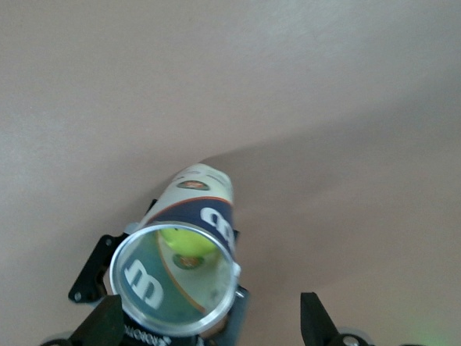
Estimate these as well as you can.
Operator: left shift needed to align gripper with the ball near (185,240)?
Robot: yes
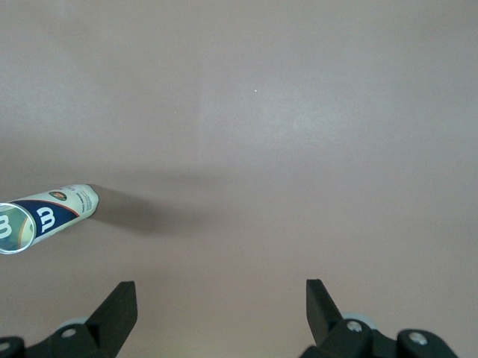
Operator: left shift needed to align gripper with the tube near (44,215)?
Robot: yes
